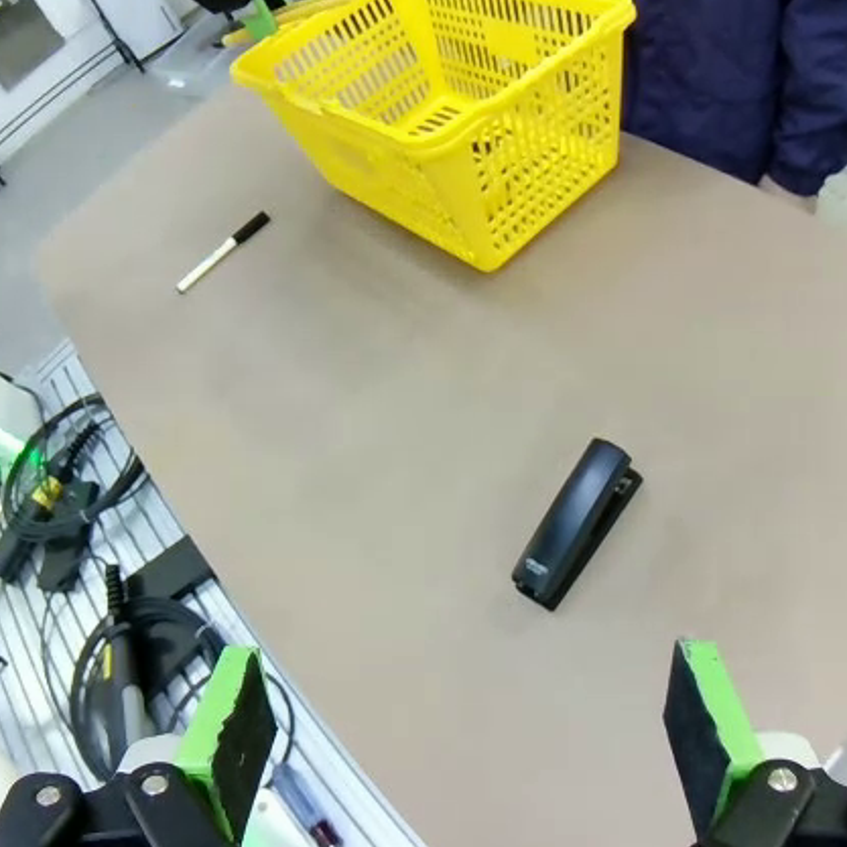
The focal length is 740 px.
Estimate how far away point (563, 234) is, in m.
0.68
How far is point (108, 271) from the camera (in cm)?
88.7
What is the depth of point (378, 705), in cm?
49.8
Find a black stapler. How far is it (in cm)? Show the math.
Pixel: (604, 482)
Opposite edges: (530, 596), (622, 452)
Size in the image = sqrt((622 - 530)**2 + (596 - 452)**2) = 171 px
True size ~ 11.4 cm
Depth = focal length * true size / size in the image = 740 * 11.4 / 171 = 49.3 cm
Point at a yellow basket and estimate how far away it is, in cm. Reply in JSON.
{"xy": [478, 45], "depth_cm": 73.4}
